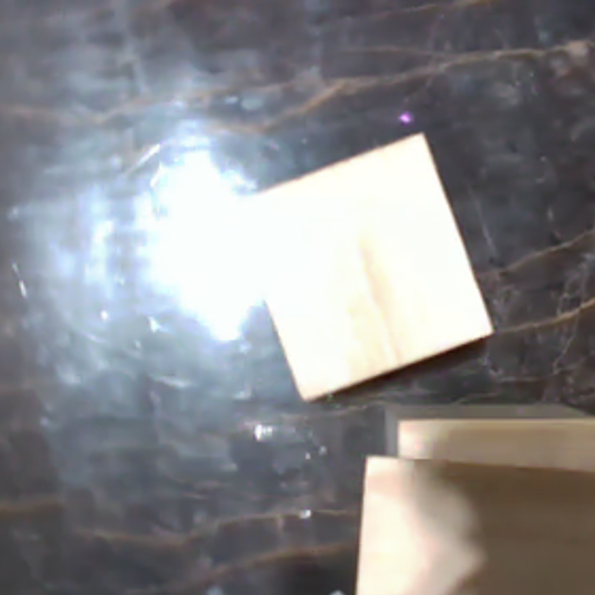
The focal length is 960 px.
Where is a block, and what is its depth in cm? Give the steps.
Pixel: (370, 285)
Edges: (327, 169), (399, 367)
Apparent size = sqrt((399 - 327)^2 + (367 - 169)^2) = 211 px
Physical size ≈ 5.9 cm
Distance = focal length * physical size / apparent size = 960 * 5.9 / 211 = 26.8 cm
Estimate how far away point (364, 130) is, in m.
0.33
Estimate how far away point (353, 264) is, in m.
0.27
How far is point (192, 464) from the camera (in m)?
0.33
